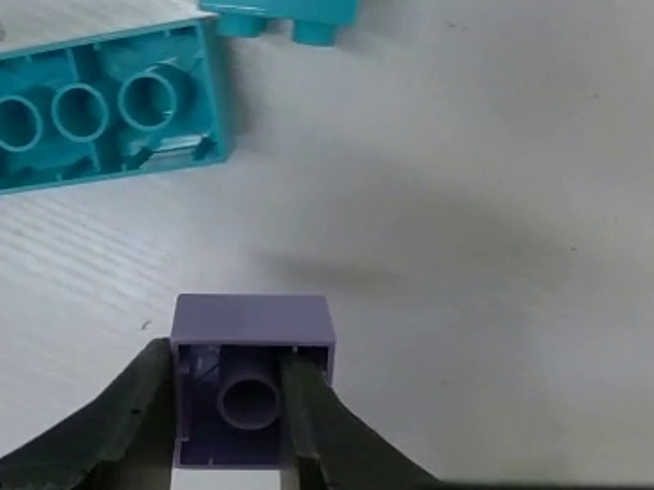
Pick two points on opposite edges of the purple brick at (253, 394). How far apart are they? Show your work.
Actual span ≈ 3.6 cm
Endpoints: (253, 296), (253, 467)
Apparent span = 467 − 296 = 171 px
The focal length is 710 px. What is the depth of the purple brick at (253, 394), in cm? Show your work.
Distance = focal length × actual span ÷ apparent span = 710 × 3.6 ÷ 171 = 14.9 cm
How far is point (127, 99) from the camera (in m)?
0.157
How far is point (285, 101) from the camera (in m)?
0.174
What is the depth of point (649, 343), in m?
0.187
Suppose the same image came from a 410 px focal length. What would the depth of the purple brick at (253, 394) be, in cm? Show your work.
Distance = focal length × actual span ÷ apparent span = 410 × 3.6 ÷ 171 = 8.6 cm
